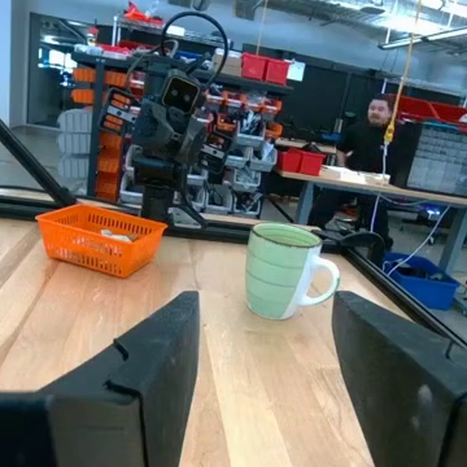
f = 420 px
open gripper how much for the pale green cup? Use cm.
About 10.7 cm.
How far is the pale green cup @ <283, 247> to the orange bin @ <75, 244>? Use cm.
About 27.2 cm, straight-line.
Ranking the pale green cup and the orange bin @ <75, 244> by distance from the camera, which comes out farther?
Probably the orange bin.
